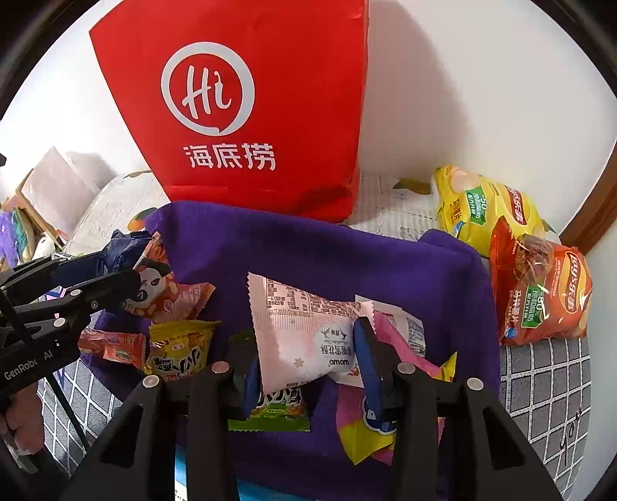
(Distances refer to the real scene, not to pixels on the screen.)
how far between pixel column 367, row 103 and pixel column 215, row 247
23.0 cm
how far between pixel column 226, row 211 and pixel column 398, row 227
18.1 cm
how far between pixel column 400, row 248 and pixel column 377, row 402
14.7 cm
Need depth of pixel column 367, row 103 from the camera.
22.2 cm
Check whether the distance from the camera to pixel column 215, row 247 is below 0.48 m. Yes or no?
Yes
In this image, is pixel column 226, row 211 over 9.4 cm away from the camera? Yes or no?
Yes
